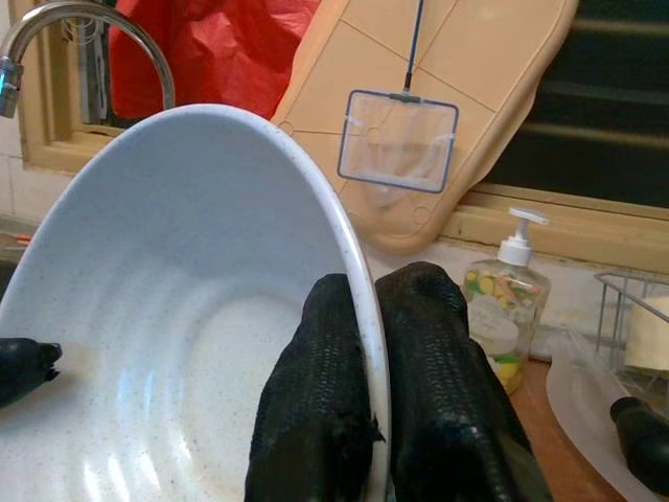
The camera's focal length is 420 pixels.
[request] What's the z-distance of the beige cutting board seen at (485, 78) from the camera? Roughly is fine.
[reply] 49 centimetres.
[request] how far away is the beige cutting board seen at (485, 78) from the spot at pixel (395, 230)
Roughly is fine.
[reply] 21 centimetres.
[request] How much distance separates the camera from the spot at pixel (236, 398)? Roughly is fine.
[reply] 15 centimetres.
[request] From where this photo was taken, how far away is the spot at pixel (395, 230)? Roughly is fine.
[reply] 52 centimetres.
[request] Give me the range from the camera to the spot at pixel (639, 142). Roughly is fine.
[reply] 53 centimetres.
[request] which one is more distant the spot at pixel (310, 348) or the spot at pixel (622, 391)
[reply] The spot at pixel (622, 391).
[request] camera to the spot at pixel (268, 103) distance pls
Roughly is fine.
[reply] 58 centimetres.
